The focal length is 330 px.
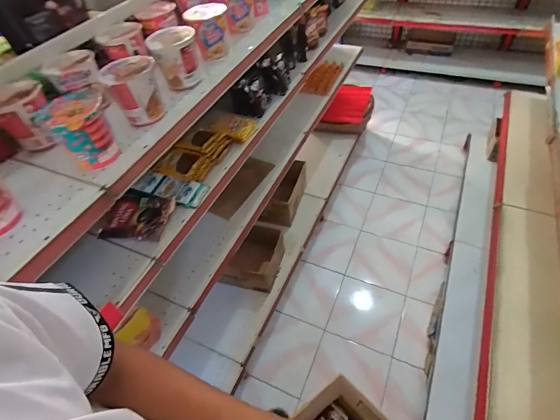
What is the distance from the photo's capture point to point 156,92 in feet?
2.19

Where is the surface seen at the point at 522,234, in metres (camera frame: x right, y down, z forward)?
(0.912, 0.094, 1.248)

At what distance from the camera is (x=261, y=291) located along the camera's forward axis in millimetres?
1395

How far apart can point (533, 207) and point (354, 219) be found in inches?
31.93

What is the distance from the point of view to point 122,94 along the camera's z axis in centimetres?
64.1

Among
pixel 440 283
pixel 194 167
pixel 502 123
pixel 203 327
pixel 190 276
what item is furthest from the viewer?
pixel 502 123

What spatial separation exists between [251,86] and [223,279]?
742 mm

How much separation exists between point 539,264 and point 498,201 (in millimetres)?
302

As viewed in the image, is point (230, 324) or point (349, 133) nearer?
point (230, 324)

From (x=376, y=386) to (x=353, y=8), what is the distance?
5.670 feet

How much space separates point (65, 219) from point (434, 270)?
1564mm

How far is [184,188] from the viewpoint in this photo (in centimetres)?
88.8

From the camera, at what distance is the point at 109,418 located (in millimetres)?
278

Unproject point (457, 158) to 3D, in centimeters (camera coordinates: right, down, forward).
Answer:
(112.9, -32.7, 211.5)

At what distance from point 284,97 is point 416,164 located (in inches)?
50.38

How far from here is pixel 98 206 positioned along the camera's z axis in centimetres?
58.4

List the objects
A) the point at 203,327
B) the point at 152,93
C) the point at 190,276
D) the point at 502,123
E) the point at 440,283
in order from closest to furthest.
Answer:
the point at 152,93 → the point at 190,276 → the point at 203,327 → the point at 440,283 → the point at 502,123

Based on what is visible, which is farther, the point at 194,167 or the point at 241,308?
the point at 241,308

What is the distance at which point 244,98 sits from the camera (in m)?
1.07

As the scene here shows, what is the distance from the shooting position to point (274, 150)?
1815mm

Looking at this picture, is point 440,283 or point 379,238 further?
point 379,238

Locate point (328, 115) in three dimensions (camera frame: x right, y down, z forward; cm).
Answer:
(29.7, -57.7, 203.5)

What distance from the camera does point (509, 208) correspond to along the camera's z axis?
1.31m
